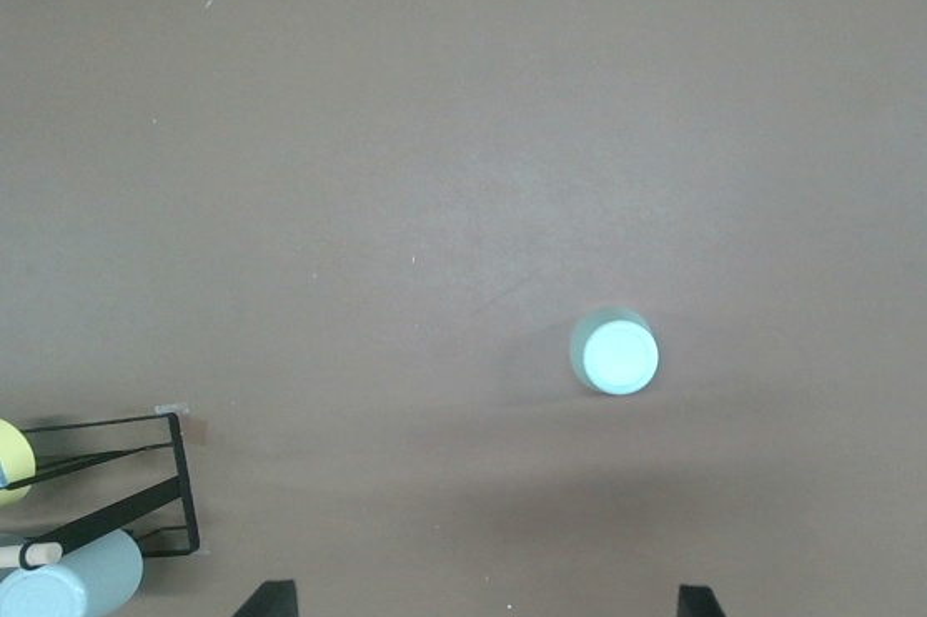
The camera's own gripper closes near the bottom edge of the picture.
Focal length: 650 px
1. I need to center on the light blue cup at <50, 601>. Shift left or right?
Left, no doubt.
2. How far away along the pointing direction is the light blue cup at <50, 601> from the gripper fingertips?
Still 10.6in.
